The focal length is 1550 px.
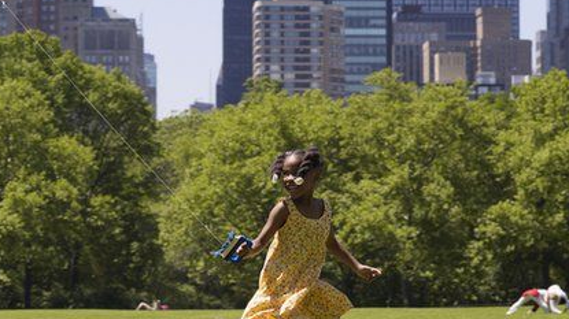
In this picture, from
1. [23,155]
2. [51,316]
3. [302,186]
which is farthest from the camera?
[23,155]

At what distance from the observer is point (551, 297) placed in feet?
169

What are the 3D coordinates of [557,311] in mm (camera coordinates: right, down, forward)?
(8885, 4964, 51848)

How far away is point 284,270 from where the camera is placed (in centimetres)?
1345

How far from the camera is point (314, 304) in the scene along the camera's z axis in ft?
43.9

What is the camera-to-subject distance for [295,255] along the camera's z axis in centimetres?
1343

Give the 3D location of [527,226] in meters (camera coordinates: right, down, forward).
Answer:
(12.43, 3.44, 81.27)

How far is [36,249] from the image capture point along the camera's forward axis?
73404mm

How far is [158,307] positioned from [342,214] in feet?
36.7

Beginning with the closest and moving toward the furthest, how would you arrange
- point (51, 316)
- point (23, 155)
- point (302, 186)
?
point (302, 186), point (51, 316), point (23, 155)

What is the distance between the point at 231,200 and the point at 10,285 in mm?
11857

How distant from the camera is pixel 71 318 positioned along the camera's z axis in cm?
5244

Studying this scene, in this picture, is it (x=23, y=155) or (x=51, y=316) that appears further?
(x=23, y=155)

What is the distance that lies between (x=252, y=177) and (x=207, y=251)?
16.3 feet

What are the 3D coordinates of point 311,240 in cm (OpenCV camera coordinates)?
(23, 69, 1340)

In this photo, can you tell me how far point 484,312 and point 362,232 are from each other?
21.9m

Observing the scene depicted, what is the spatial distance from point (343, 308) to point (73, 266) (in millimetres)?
67097

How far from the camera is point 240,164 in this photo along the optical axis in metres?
79.7

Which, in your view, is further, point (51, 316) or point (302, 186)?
point (51, 316)

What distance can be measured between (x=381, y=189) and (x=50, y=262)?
1753 cm

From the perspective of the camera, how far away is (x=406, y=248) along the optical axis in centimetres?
7912

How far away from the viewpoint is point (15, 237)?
239 feet
